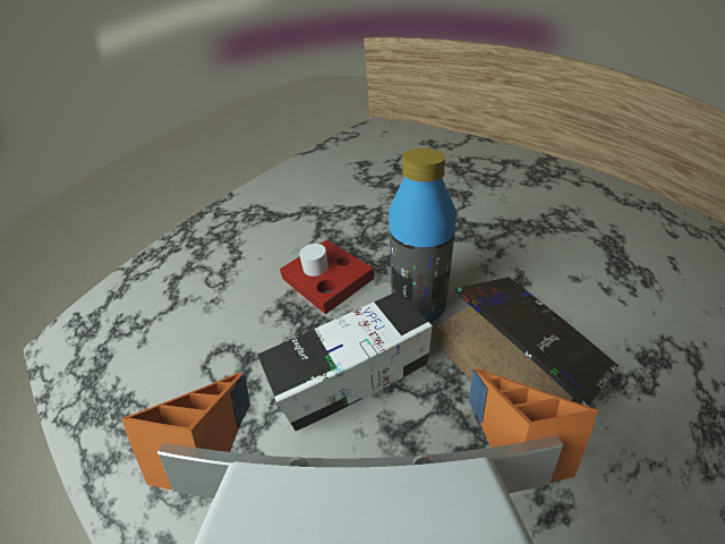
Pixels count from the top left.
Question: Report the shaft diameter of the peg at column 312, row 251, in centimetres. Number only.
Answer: 2.6

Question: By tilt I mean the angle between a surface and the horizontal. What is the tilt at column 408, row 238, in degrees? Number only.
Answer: 90

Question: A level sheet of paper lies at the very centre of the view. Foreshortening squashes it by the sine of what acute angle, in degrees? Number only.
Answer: 42

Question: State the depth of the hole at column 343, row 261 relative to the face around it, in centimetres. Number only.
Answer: 0.8

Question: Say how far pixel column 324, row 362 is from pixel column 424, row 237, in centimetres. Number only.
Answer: 11.1

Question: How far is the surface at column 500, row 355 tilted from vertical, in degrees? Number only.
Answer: 90

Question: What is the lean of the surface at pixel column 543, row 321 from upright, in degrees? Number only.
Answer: 68

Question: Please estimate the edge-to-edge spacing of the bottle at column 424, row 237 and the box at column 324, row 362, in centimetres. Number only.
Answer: 1.2

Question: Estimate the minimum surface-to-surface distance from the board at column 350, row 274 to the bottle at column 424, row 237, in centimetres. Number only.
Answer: 3.0

